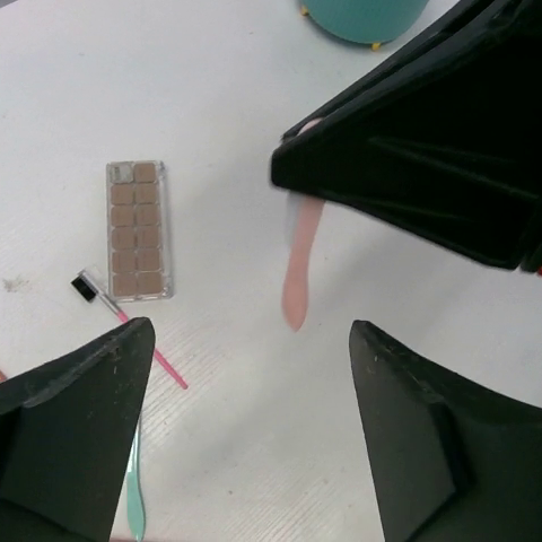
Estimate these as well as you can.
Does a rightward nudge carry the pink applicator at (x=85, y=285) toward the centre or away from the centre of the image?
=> Toward the centre.
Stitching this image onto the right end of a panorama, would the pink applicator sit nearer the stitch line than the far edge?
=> Yes.
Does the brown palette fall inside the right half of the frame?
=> No.
